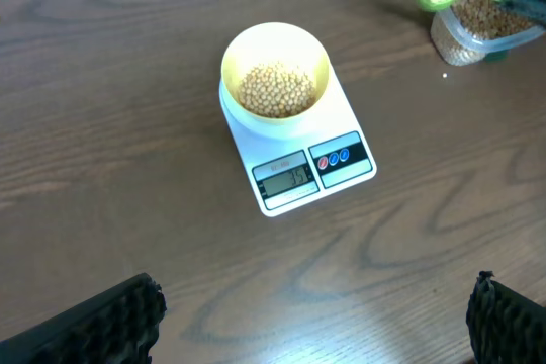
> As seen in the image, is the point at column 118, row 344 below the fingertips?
yes
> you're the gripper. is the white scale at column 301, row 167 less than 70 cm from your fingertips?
yes
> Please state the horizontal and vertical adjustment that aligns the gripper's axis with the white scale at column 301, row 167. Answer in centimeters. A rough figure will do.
2 to the left, then 9 down
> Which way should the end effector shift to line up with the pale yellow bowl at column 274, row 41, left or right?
left
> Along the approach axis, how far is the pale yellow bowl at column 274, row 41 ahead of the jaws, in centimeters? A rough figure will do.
34
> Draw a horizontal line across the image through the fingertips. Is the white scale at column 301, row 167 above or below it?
above
